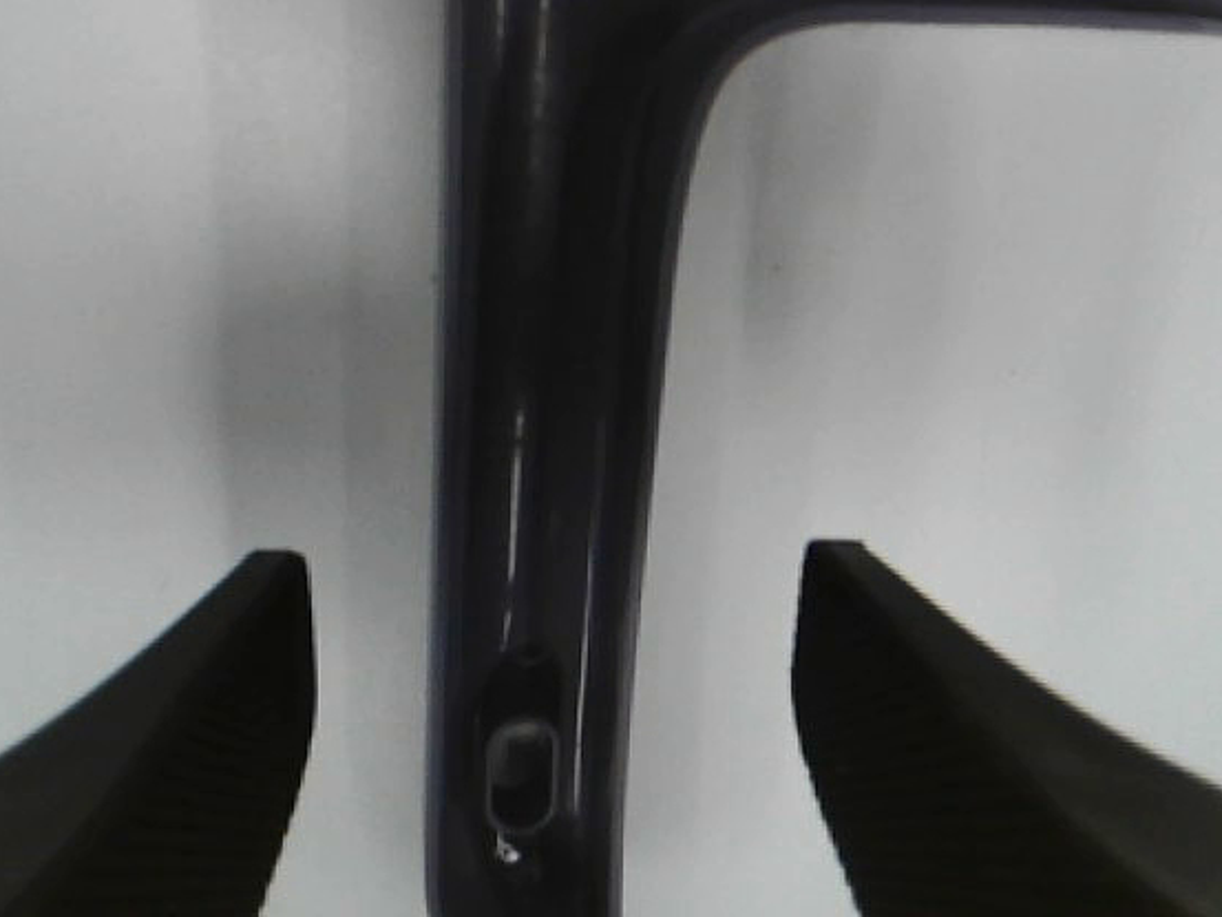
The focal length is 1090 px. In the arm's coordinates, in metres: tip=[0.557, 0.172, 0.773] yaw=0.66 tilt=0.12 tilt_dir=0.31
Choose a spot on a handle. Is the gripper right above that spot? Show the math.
Handle: pixel (540, 407)
Going straight down, the gripper lands at: (509, 427)
Gap right in the picture ≈ 0.005 m
Gap up in the picture ≈ 0.003 m
Picture right, in the arm's axes = (cos(yaw), sin(yaw)) = (cos(0.66), sin(0.66)) = (0.790, 0.613)
Picture up, in the arm's axes = (-sin(yaw), cos(yaw)) = (-0.613, 0.790)
Move = gap right * picture right + gap up * picture up = 0.005 * (0.790, 0.613) + 0.003 * (-0.613, 0.790) = (0.002, 0.005) m
Target = tip + move = (0.557, 0.172) + (0.002, 0.005) = (0.559, 0.177) m
Distance to move = sqrt(0.002^2 + 0.005^2) = 0.005 m
Lined up (within 0.02 m)? 0.005 < 0.02, so yes
